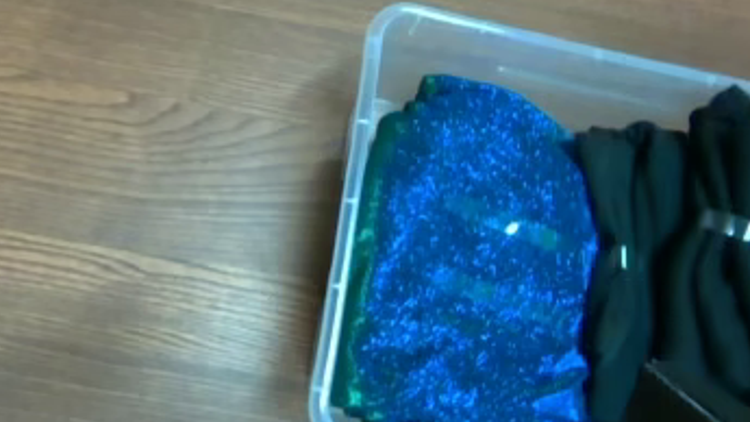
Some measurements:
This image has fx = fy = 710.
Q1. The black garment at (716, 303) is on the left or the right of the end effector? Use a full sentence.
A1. From the hand's current position, the black garment at (716, 303) is to the right.

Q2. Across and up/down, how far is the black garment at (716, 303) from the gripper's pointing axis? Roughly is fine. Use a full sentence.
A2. The alignment correction needed for the black garment at (716, 303) in the gripper frame is 26 cm right and 20 cm down.

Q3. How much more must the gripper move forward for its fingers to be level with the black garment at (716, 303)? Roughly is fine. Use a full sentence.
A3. The forward distance from the fingertips along the gripper's axis to the black garment at (716, 303) is 26 cm.

